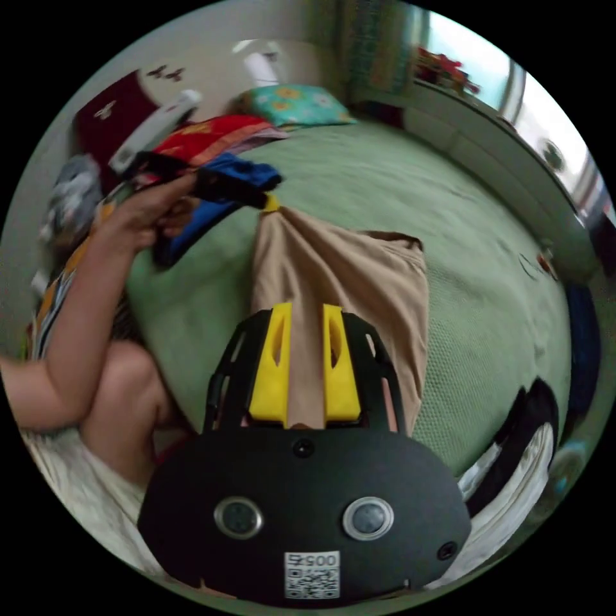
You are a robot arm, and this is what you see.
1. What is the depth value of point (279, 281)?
25.0 cm.
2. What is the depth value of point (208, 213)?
29.8 cm.
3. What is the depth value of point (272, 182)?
34.3 cm.
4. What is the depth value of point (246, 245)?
29.9 cm.
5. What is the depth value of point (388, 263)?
24.7 cm.
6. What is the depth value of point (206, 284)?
27.9 cm.
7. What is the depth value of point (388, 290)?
22.5 cm.
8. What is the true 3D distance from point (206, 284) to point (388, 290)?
28.9 cm.
